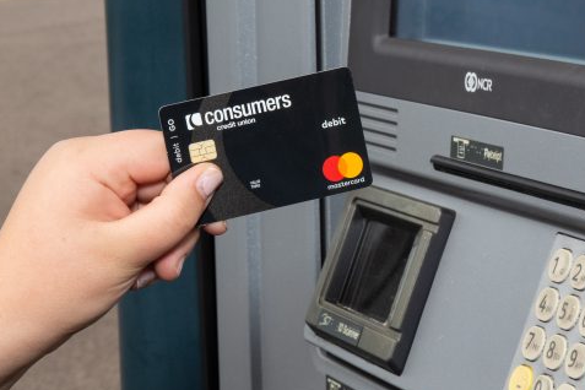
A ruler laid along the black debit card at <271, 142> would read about 4 inches.
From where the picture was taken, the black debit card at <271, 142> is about 39 inches away.
